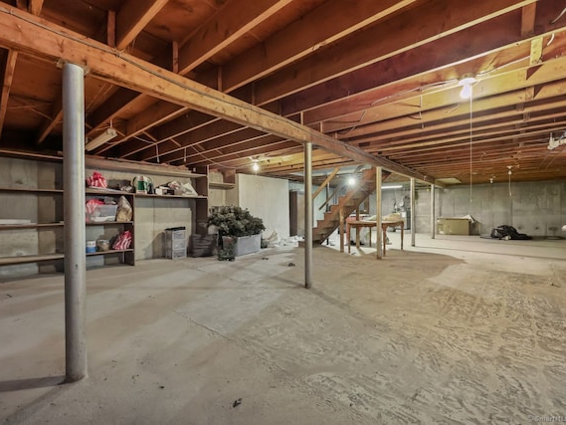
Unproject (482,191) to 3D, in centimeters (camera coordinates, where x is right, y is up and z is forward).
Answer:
(778, 81, 995)

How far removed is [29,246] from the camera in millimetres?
4425

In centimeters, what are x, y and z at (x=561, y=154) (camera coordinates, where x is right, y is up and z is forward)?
(550, 114, 500)

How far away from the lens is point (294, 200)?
978cm

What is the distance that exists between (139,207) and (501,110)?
623 cm

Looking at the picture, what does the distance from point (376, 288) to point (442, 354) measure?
1.54m

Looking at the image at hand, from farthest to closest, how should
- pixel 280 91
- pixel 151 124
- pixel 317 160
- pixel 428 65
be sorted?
1. pixel 317 160
2. pixel 151 124
3. pixel 280 91
4. pixel 428 65

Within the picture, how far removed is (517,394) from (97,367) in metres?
2.49

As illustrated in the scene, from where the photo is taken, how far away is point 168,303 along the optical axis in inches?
116

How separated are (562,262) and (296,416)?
6.04 m

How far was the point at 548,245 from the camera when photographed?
6.85 m

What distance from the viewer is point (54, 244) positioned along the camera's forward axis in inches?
184

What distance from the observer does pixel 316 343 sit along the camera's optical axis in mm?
1981

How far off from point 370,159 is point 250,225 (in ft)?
9.66

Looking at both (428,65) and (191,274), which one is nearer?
(428,65)

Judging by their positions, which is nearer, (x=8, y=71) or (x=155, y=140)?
(x=8, y=71)

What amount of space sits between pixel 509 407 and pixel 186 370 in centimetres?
180

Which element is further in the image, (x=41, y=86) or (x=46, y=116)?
(x=46, y=116)

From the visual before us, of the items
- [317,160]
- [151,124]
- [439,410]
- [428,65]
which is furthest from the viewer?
[317,160]

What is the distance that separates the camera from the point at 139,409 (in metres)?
1.37

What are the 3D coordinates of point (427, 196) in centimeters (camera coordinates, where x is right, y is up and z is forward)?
(632, 70, 1128)

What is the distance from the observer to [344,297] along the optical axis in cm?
300

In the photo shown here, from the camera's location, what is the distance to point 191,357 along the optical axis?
6.04 ft
